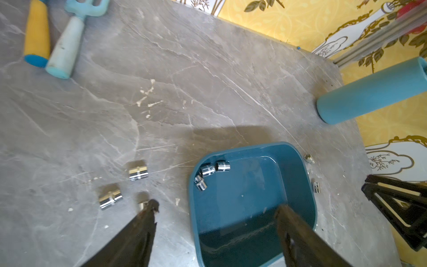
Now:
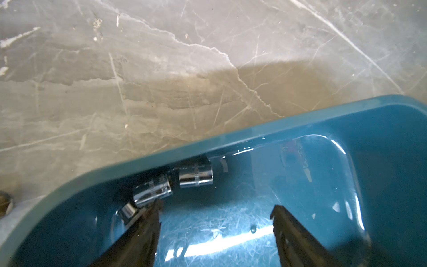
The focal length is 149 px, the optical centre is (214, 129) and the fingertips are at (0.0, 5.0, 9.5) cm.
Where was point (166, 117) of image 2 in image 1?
[208, 142]
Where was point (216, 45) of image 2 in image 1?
[228, 116]
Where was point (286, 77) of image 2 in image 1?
[253, 131]
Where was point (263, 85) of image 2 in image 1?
[245, 134]
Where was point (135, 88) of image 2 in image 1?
[197, 129]
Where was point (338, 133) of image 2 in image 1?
[273, 156]
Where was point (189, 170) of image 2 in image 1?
[221, 163]
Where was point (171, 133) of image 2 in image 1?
[210, 149]
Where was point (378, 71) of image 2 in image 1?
[288, 133]
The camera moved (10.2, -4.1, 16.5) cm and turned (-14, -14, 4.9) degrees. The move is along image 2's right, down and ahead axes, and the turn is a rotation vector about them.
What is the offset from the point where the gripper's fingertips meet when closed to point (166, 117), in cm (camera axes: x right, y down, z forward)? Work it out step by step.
Match in image 1: (208, 142)
Lens distortion: small
With the camera's turn undone = (208, 142) rotated by (14, 14, -4.9) degrees = (245, 104)
Shift in x = 245 - 166 = 79 px
Pixels from centre = 245 - 214 = 31 px
Depth = (focal length * move right - pixels from centre * move ahead) / shift = (149 * 10.2 - 31 * 16.5) / 79 = (1519.8 - 511.5) / 79 = 1008.3 / 79 = 12.8 cm
Right of the camera = (x - centre x) * depth / focal length = (166 - 214) * 12.8 / 149 = -4.1 cm
Down from the camera = (y - centre y) * depth / focal length = (117 - 129) * 12.8 / 149 = -1.0 cm
Offset = (right, down, depth) - fingertips = (-4.1, -1.0, 12.8) - (0.0, 5.0, 9.5) = (-4.1, -6.0, 3.3) cm
Is that point where the fingertips would close? no
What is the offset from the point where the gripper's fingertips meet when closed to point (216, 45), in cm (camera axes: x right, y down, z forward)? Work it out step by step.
Match in image 1: (228, 116)
Lens distortion: small
With the camera's turn undone = (228, 116) rotated by (14, 14, -4.9) degrees = (265, 73)
Shift in x = 265 - 216 = 49 px
Pixels from centre = 265 - 214 = 51 px
Depth = (focal length * move right - pixels from centre * move ahead) / shift = (149 * 10.2 - 51 * 16.5) / 49 = (1519.8 - 841.5) / 49 = 678.3 / 49 = 13.8 cm
Right of the camera ~ 0.2 cm
Down from the camera ~ -7.3 cm
Offset = (right, down, depth) - fingertips = (0.2, -7.3, 13.8) - (0.0, 5.0, 9.5) = (0.2, -12.3, 4.3) cm
Is that point where the fingertips would close? no
